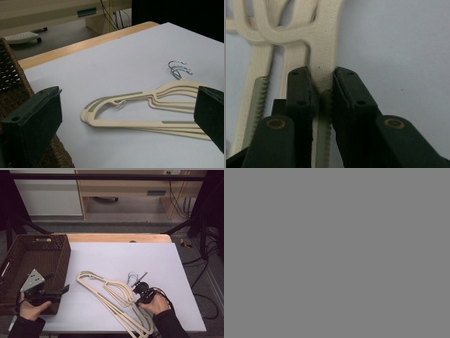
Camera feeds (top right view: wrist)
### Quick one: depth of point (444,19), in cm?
11.6 cm or so.

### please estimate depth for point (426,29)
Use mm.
It's about 117 mm away.

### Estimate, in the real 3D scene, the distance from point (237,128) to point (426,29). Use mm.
Estimated: 106 mm.

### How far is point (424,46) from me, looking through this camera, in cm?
11.8 cm, roughly.

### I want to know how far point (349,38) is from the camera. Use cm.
Close to 11.5 cm.

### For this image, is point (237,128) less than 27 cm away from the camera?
yes

